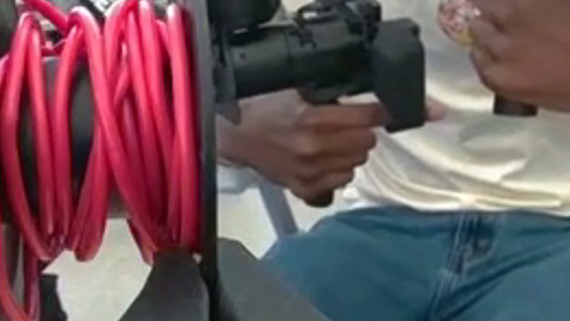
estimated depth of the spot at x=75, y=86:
11 cm
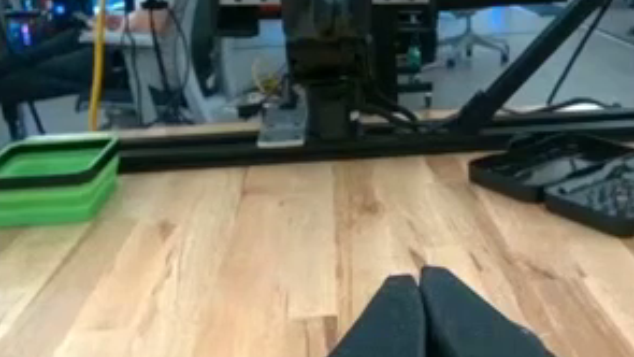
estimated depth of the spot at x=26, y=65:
250 cm
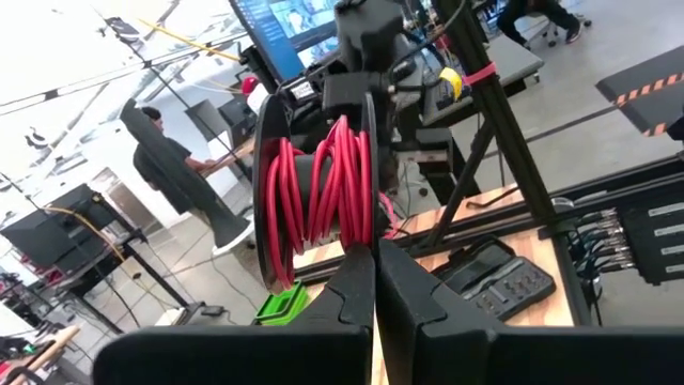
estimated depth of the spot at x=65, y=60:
356 cm
